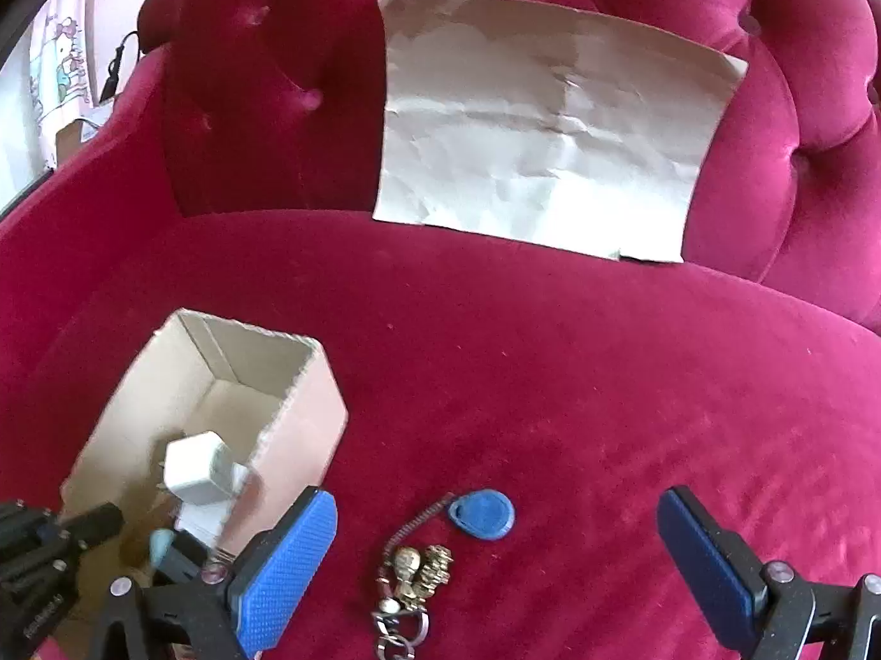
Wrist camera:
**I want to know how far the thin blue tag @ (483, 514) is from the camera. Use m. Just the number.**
0.194

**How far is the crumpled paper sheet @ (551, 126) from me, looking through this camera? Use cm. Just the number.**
30.1

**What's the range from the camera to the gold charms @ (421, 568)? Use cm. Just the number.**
17.7

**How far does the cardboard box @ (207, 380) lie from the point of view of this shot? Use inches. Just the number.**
8.6

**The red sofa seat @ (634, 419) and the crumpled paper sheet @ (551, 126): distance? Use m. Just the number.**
0.264

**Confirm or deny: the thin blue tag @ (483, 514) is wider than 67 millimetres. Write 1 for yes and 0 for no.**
0

